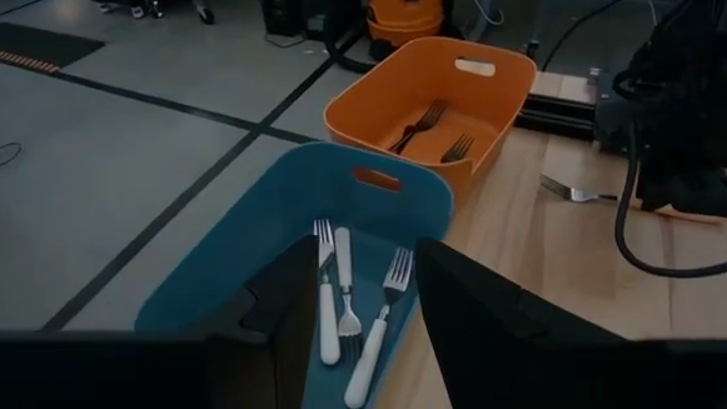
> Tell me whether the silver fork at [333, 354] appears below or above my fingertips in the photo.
In the photo, the silver fork at [333, 354] is below the fingertips.
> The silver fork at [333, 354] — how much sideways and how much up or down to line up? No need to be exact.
The alignment correction needed for the silver fork at [333, 354] in the gripper's frame is 2 centimetres left and 22 centimetres down.
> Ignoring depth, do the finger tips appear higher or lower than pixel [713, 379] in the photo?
The finger tips are higher in the photo.
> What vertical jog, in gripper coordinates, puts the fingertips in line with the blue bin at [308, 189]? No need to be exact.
The TCP, moving up or down in the gripper's own frame to center on the blue bin at [308, 189], needs to go 10 centimetres down.
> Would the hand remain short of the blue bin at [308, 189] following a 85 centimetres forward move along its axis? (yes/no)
No.
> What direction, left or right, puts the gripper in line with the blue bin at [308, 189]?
Measured against the claw, the blue bin at [308, 189] lies left.
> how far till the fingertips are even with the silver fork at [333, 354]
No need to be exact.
Projected onto the approach axis, the distance from the fingertips to the silver fork at [333, 354] comes to 21 centimetres.
